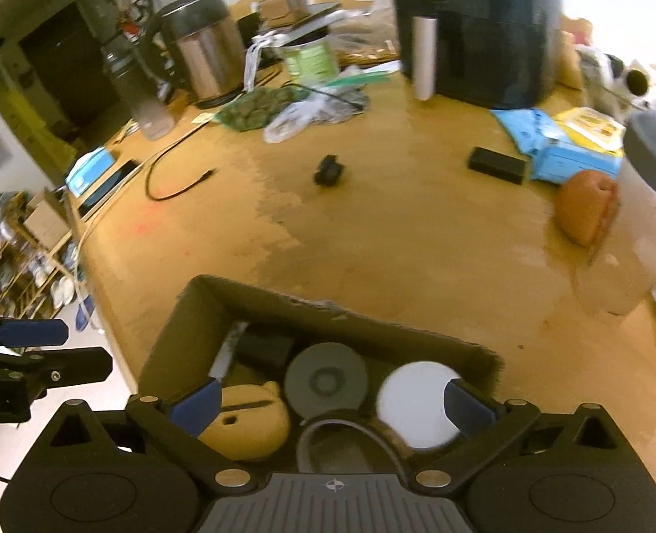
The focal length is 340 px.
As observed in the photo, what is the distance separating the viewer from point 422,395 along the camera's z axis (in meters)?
0.179

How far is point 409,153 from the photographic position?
0.412m

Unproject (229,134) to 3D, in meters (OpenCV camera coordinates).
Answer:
(-0.171, -0.234, 0.553)

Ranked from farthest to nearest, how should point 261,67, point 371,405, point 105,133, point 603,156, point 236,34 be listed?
point 105,133 → point 261,67 → point 236,34 → point 603,156 → point 371,405

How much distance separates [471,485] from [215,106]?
0.778 meters

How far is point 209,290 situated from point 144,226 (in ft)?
0.882

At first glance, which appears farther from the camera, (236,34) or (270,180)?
(236,34)

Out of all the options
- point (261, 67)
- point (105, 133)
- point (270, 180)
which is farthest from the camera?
point (105, 133)

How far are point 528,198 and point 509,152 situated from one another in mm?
86

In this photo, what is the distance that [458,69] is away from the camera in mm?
425

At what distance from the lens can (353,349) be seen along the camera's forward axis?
0.241m

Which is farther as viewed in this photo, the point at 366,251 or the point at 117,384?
the point at 117,384

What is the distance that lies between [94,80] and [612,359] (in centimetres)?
492.6

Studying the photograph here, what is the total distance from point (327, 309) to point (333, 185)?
22.2 centimetres

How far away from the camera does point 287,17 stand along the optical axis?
0.439 meters

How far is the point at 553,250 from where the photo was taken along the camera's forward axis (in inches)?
11.26

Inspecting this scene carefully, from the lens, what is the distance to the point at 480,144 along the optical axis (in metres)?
0.399

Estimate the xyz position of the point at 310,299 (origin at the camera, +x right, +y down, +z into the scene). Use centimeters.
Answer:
(-1.7, 3.0, 31.7)

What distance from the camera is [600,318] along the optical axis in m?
0.234

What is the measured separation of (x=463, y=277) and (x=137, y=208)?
49.3 centimetres

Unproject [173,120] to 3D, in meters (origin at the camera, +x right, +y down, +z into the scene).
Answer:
(-0.342, -0.332, 0.656)

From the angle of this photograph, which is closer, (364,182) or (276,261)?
(276,261)

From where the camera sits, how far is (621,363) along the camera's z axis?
205 millimetres
